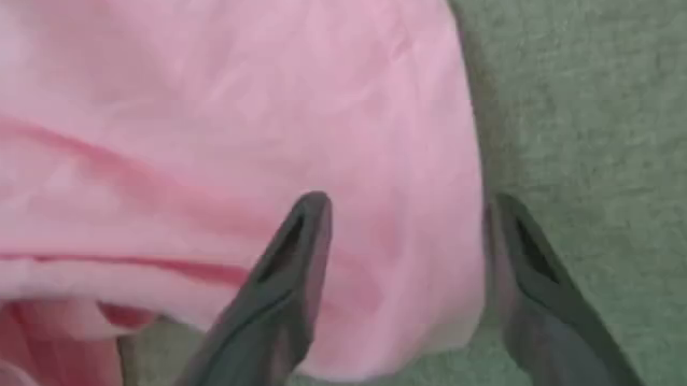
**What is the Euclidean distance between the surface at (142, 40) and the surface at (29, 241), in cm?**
Around 5.6 centimetres.

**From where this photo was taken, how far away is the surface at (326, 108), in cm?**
Close to 12.7 centimetres.

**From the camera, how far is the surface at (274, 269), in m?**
It's 0.092 metres away.

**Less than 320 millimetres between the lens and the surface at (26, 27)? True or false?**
True.

